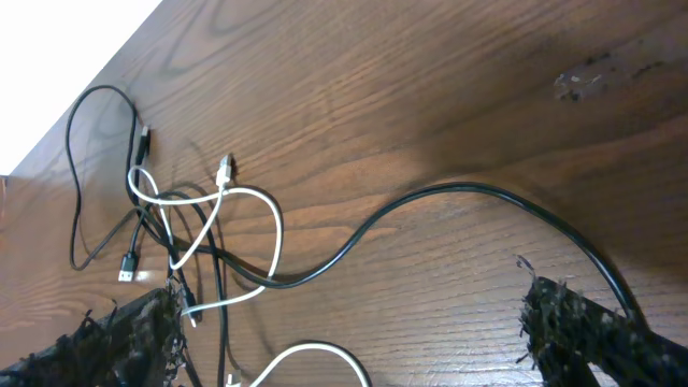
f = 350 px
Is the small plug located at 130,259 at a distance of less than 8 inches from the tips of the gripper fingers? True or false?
false

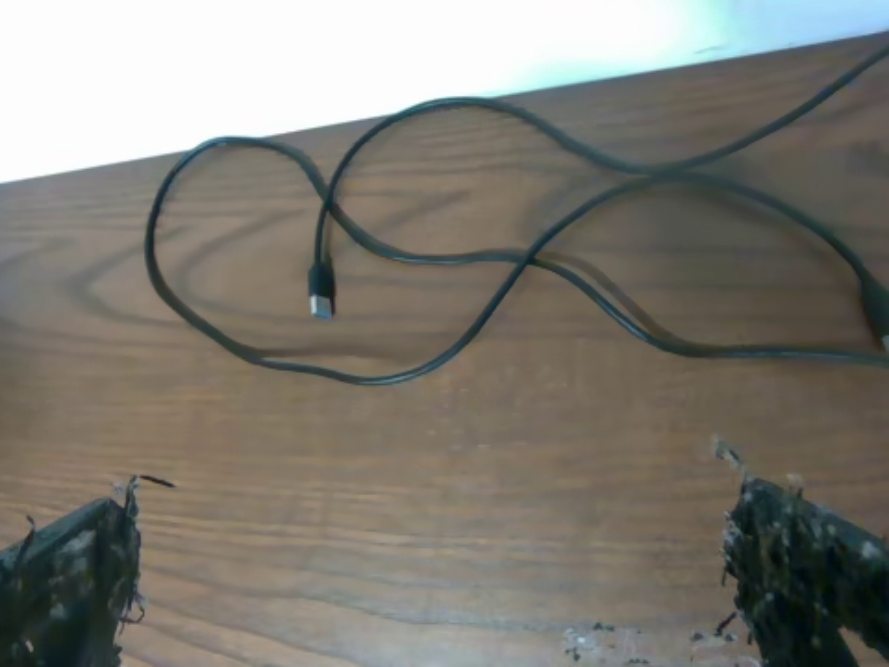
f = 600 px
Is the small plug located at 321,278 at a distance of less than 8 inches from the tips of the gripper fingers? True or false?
false

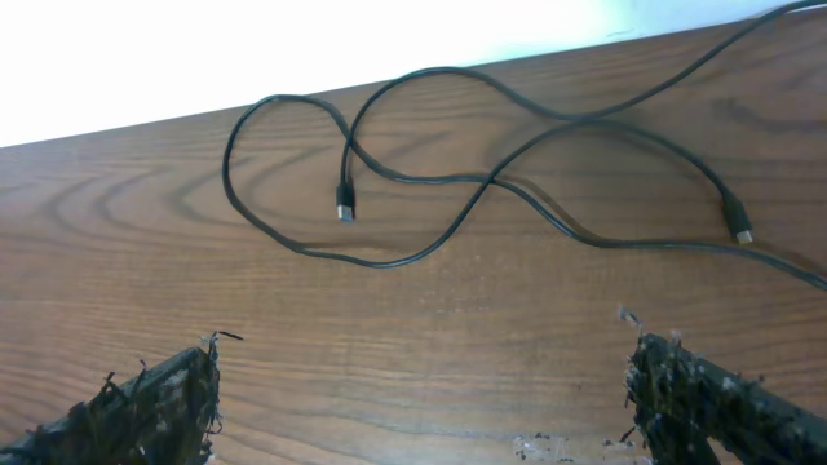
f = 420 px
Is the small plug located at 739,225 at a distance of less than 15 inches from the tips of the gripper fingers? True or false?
true

